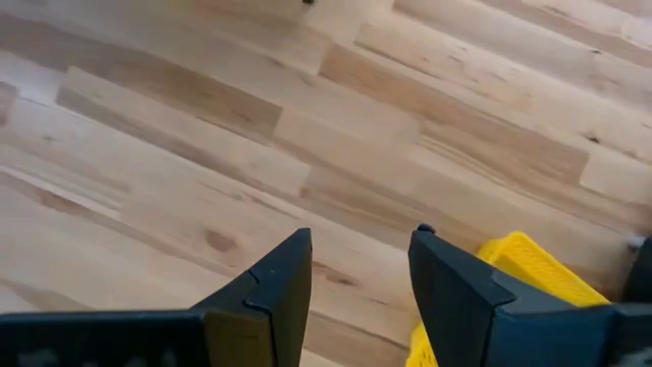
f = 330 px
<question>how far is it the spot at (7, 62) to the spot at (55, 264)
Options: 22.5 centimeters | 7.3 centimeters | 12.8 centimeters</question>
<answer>22.5 centimeters</answer>
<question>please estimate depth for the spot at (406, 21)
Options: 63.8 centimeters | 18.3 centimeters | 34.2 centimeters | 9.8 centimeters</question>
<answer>34.2 centimeters</answer>
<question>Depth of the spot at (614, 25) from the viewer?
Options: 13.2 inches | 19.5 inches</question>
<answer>13.2 inches</answer>
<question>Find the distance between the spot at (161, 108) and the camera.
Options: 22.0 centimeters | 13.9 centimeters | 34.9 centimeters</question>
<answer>34.9 centimeters</answer>
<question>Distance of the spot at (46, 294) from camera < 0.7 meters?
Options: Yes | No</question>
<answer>Yes</answer>
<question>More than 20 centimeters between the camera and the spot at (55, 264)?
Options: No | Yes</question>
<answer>Yes</answer>
